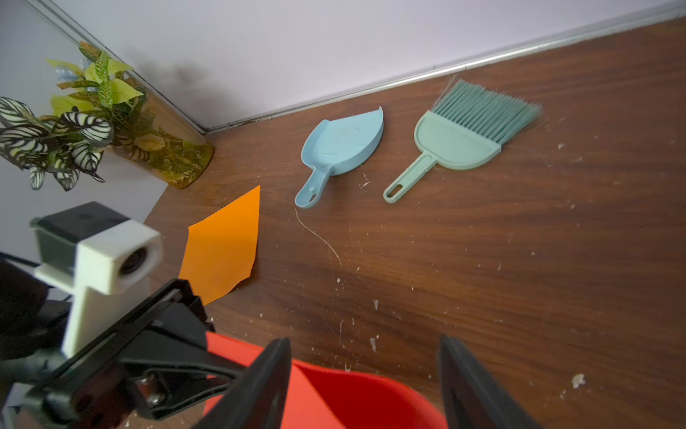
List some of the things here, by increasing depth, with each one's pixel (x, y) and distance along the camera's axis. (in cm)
green hand broom: [468, 124]; 30.6 cm
light blue dustpan: [338, 147]; 42.7 cm
orange paper: [219, 254]; 44.9 cm
green leafy plant: [101, 88]; 46.6 cm
glass vase: [158, 139]; 56.6 cm

